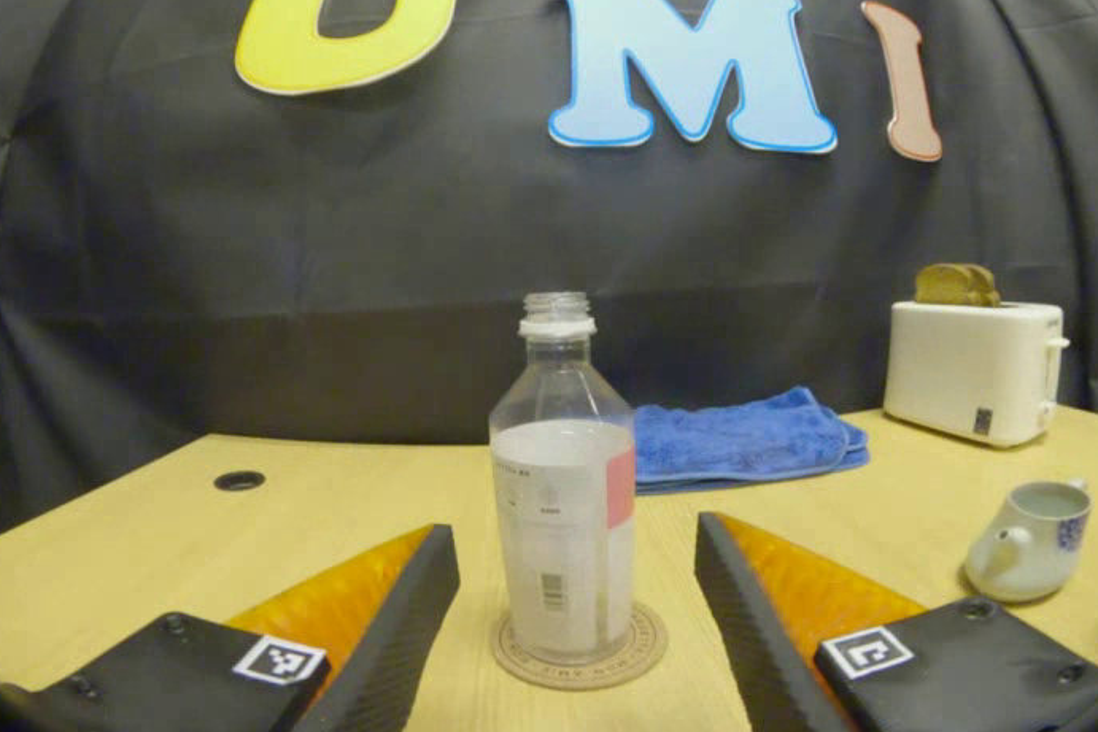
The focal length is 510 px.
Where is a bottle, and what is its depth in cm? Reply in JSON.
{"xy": [564, 456], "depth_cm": 17.5}
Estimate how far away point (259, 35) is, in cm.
46.0
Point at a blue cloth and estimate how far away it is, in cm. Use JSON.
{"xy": [761, 440], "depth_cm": 42.8}
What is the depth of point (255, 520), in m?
0.330
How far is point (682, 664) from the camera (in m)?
0.182
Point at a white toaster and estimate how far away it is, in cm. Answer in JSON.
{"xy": [974, 358], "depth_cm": 39.4}
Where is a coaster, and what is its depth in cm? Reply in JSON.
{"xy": [628, 662], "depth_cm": 18.6}
